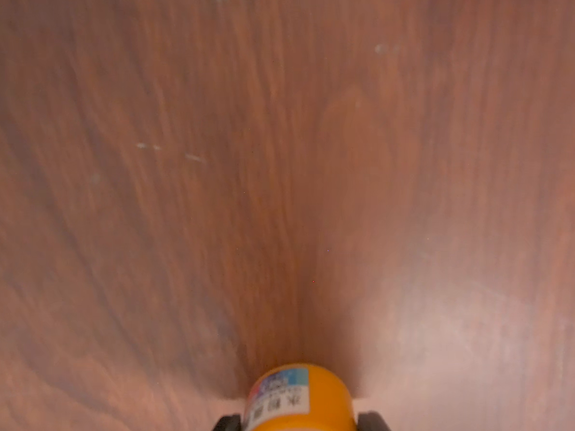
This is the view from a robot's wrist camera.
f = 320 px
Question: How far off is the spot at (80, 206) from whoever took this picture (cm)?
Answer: 8.7

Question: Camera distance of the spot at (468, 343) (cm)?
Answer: 9.3

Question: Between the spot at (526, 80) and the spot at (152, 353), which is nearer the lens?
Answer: spot at (526, 80)

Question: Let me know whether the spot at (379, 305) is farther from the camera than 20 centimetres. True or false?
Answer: false

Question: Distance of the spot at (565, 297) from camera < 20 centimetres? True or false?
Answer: true

